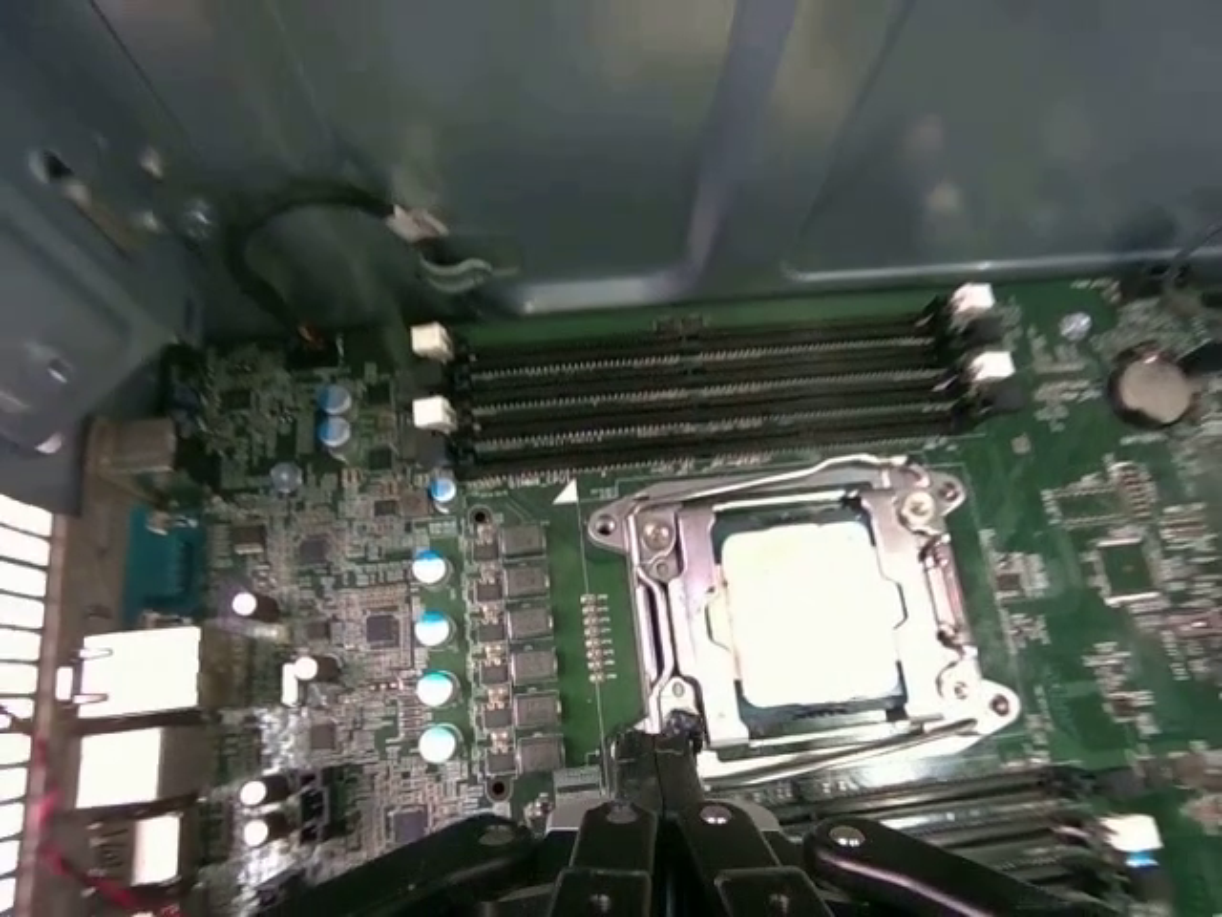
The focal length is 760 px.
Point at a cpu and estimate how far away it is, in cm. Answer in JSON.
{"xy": [806, 608], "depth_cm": 18.9}
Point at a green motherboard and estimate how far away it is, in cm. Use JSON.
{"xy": [346, 575], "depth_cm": 19.3}
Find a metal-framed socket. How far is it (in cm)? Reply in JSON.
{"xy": [659, 575], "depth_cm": 19.4}
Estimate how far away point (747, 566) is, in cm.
19.2
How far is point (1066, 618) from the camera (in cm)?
20.0
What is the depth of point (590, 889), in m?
0.088
